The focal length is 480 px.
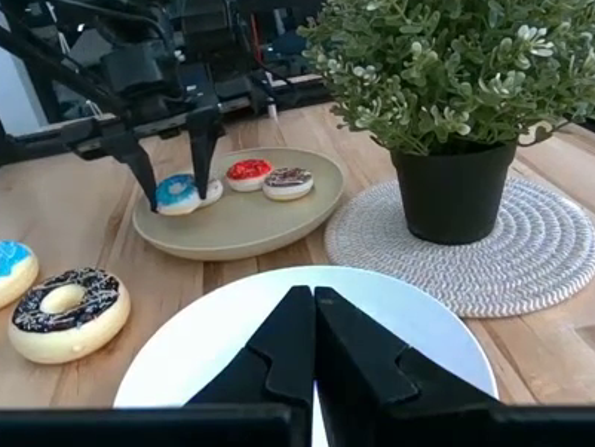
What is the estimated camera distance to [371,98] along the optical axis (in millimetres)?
278

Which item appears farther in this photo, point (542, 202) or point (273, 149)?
point (273, 149)

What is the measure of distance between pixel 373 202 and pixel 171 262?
185 millimetres

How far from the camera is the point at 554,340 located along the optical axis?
28.3 centimetres

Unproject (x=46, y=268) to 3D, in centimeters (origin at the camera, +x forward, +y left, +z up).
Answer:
(43.0, 23.1, -4.1)

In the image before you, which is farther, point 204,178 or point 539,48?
point 204,178

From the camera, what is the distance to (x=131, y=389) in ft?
0.852

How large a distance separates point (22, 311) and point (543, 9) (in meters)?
0.372

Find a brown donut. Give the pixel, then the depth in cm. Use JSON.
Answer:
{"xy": [287, 178], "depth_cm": 48.1}

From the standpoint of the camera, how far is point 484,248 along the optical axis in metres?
0.359

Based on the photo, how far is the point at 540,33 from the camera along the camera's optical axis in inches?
9.82

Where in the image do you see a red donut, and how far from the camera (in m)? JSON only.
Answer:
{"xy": [250, 173], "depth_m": 0.500}

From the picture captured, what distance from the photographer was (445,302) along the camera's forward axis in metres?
0.316

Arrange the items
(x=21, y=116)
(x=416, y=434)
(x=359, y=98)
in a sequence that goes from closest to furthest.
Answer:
(x=416, y=434) → (x=359, y=98) → (x=21, y=116)

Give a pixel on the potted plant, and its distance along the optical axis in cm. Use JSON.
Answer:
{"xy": [457, 57], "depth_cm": 26.3}

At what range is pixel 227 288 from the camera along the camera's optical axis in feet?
1.052

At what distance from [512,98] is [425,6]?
6.9cm

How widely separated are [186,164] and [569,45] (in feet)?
1.485

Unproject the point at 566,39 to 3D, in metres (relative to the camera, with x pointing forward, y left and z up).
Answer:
(0.264, -0.143, 0.098)

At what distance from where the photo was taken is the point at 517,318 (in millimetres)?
301
